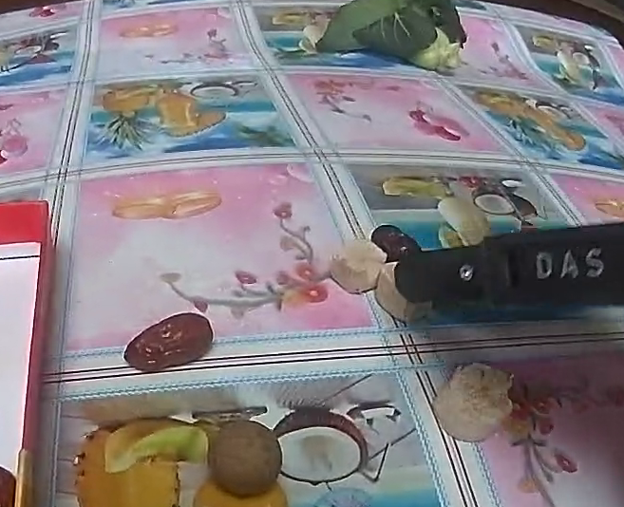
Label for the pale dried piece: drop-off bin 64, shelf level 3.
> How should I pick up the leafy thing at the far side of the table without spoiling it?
Grip it gently by its thicker pale part so the leaves don't get torn or crushed.
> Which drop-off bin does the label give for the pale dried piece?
The label sends it to drop-off bin 64.
> If I'm looking through this camera, how far away is pixel column 304, row 267? A rough figure will do.
Depth: 261 millimeters.
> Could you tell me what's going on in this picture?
A black gripper marked DAS reaches in from the right over a table covered with a colourful patterned cloth. Small food items are scattered about, including wrinkled reddish-brown fruits, pale dried pieces, a round brown item and some leafy greens. Part of a red-edged object with a white surface shows on the left.
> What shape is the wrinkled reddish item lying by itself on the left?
It's a plump oval, a bit longer than it is wide.
